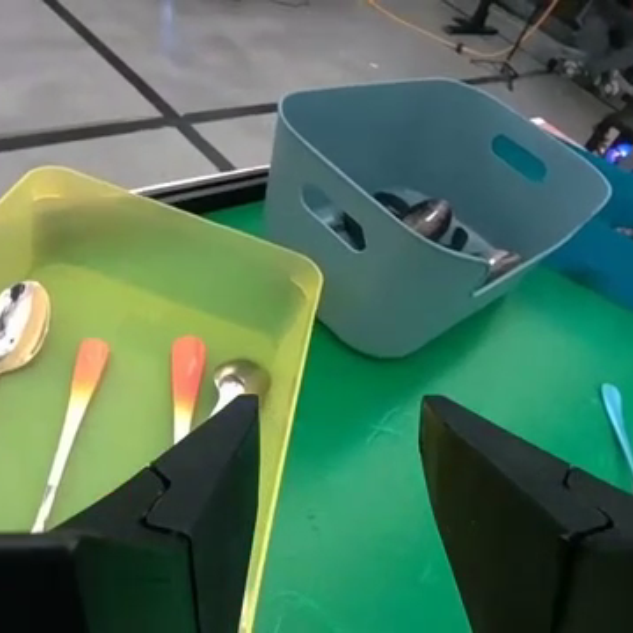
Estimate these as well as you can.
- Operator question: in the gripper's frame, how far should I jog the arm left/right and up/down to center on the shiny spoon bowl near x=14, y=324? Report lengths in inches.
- It's 6.4in to the left and 2.1in down.
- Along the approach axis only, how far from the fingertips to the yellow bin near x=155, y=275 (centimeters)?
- That'd be 26.6cm.
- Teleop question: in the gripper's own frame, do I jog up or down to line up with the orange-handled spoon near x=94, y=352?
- It's down in the gripper's frame.
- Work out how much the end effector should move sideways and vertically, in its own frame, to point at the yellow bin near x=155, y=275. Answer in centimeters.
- It's 9.9cm to the left and 4.4cm down.
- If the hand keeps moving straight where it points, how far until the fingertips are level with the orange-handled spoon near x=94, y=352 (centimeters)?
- Estimated 20.9cm.
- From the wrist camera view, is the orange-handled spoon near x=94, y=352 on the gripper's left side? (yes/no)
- Yes.
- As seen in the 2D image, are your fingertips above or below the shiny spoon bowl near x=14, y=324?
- In the 2D image, the fingertips are below the shiny spoon bowl near x=14, y=324.
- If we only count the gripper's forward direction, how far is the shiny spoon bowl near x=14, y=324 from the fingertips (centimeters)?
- About 19.6cm along the axis.
